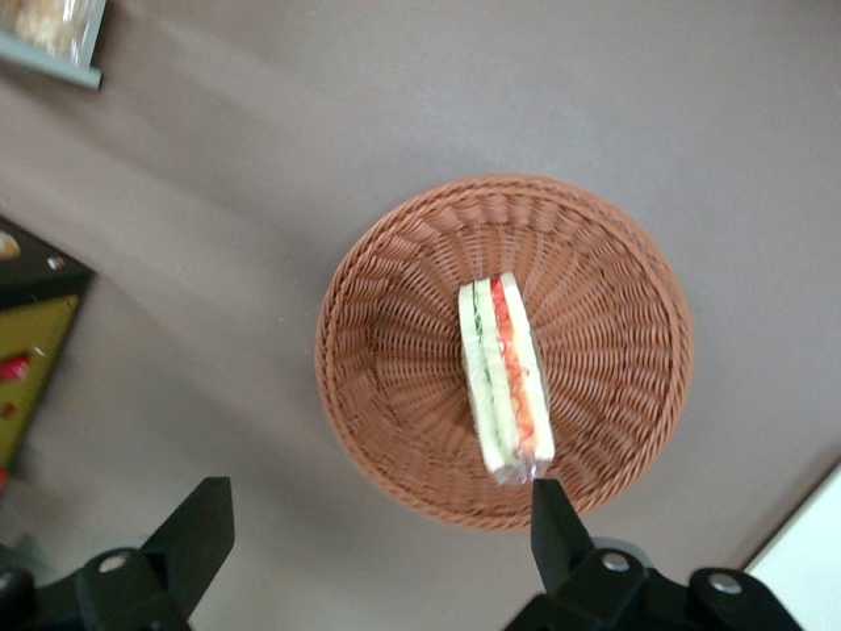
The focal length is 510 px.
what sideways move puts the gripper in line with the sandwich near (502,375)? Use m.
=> right by 0.069 m
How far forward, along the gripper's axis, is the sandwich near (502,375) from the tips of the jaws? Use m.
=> 0.198 m
